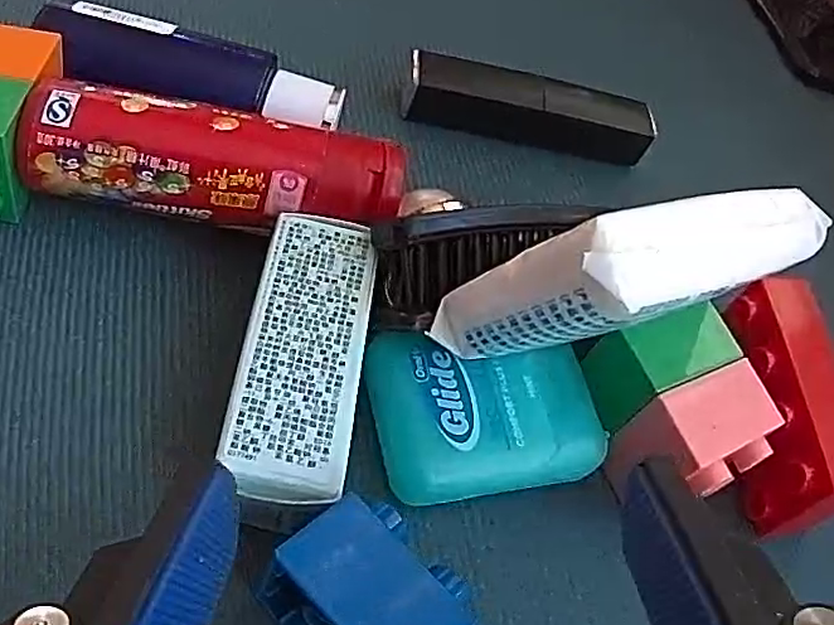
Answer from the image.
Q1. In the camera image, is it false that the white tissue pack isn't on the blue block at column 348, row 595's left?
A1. No

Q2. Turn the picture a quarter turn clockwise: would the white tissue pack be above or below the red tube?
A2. Below

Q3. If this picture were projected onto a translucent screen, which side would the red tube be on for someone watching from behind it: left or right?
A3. Right

